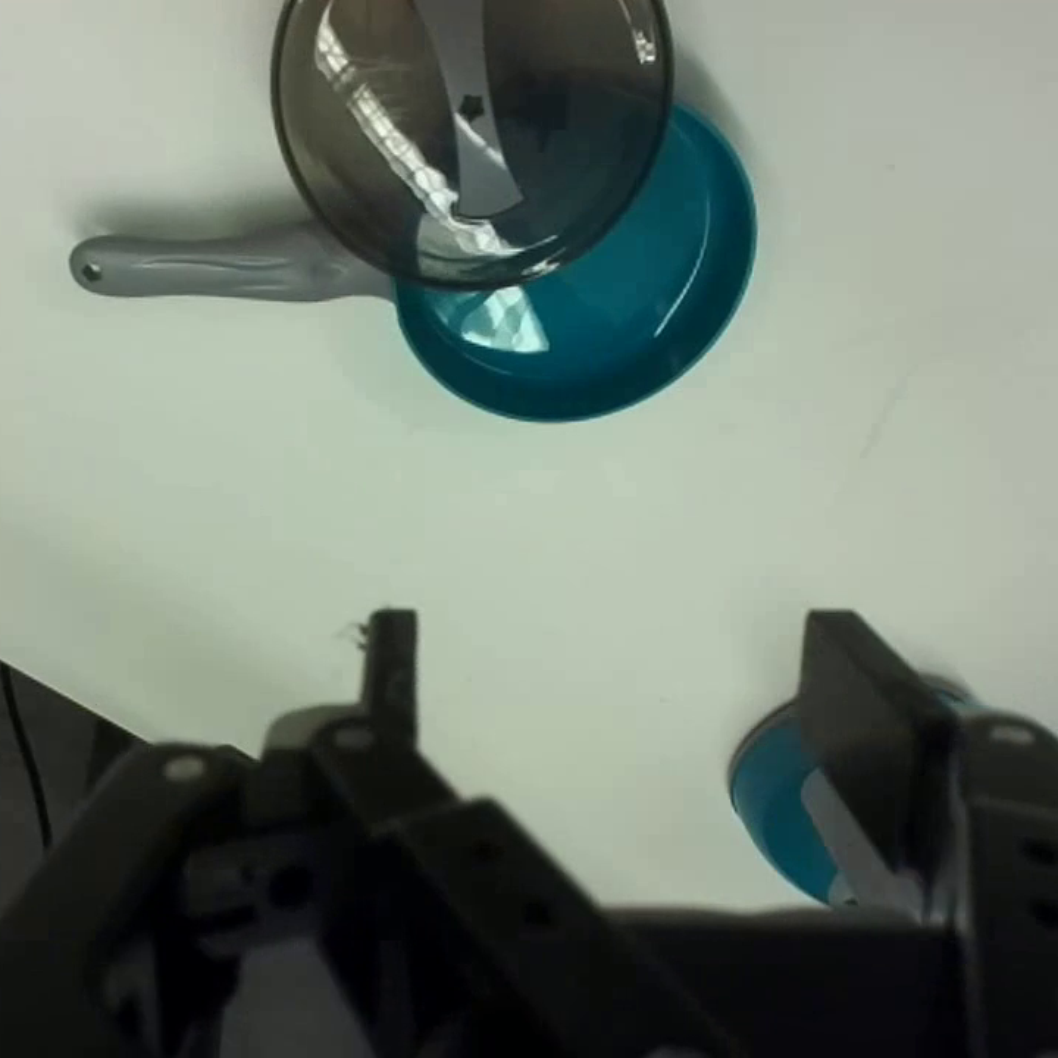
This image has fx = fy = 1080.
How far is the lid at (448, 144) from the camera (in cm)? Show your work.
Physical span ≈ 11.2 cm
Endpoints: (281, 144), (659, 144)
Span in pixels = 659 − 281 = 378 px
Distance from the camera = focal length × physical span / span in pixels = 1080 × 11.2 / 378 = 32.0 cm
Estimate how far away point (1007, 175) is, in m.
0.367
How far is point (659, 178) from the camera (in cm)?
34.8
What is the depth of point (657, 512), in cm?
44.9
